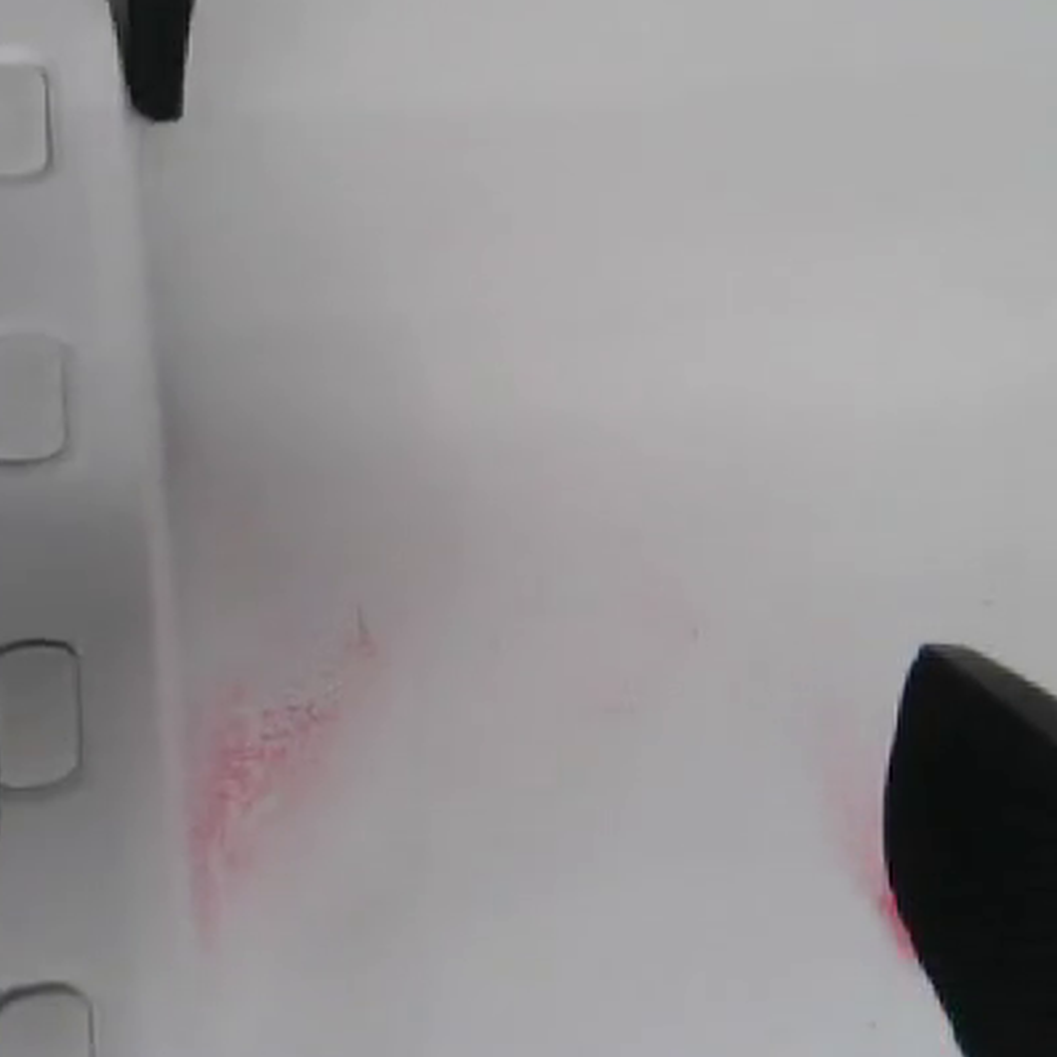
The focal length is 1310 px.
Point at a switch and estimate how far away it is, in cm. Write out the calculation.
Position in the image: (35, 677)
Edges: (31, 642), (38, 786)
Span in the image = sqrt((38 - 31)^2 + (786 - 642)^2) = 144 px
Actual span: about 1.8 cm
Distance = focal length * actual span / span in the image = 1310 * 1.8 / 144 = 16.4 cm
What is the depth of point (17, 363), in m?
0.177
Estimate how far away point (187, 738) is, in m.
0.194
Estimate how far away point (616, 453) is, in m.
0.214
